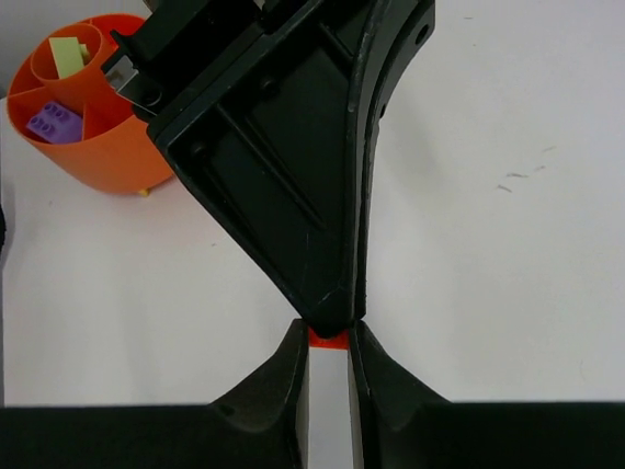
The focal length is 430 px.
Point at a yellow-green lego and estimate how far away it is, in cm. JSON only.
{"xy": [68, 55], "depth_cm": 33.1}
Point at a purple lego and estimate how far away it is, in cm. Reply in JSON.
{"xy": [55, 121], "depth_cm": 35.3}
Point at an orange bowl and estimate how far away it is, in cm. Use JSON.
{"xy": [112, 164], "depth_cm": 36.4}
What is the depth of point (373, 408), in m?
0.077
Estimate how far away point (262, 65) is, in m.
0.124
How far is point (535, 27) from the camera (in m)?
0.431
